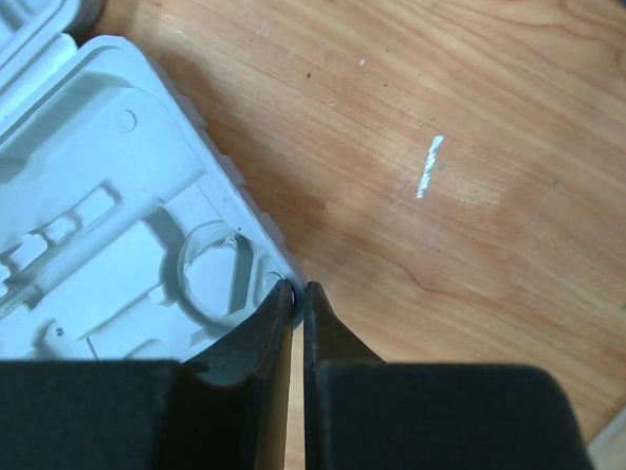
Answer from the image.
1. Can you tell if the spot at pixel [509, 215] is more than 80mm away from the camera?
Yes.
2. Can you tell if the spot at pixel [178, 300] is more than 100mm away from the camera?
Yes.
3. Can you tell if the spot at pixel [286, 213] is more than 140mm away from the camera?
Yes.
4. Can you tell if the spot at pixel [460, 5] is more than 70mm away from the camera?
Yes.
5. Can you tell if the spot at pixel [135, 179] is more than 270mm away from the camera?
No.
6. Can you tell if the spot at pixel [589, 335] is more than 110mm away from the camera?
Yes.
